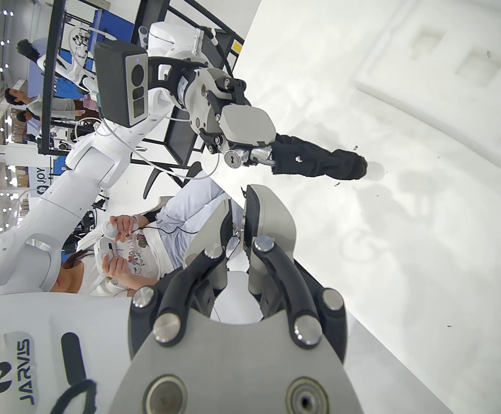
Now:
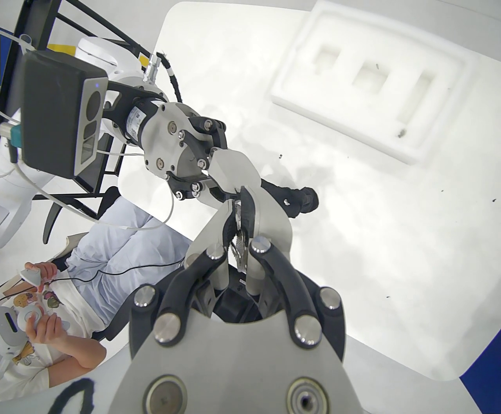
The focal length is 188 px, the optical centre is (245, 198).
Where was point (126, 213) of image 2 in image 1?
[204, 185]
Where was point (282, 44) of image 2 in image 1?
[376, 26]
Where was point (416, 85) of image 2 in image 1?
out of view
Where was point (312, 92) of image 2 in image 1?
[403, 79]
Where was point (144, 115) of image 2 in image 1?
moved
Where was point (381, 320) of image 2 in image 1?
[433, 349]
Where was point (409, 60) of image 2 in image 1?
out of view
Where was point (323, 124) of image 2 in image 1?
[413, 116]
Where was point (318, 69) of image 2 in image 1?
[415, 54]
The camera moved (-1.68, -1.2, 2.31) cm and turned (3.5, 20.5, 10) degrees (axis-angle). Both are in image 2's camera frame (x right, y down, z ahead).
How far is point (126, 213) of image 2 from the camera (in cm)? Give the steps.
Same point in image 1: (204, 185)
Lens distortion: small
With the camera's turn undone = (204, 185) rotated by (-3.5, -20.5, -10) degrees = (123, 210)
Parallax in x = 123 − 126 = -3 px, too small to triangulate
Depth ≈ 69.2 cm
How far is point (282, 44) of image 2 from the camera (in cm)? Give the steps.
Same point in image 1: (376, 26)
Lens distortion: too large to triangulate
Depth ≈ 39.8 cm
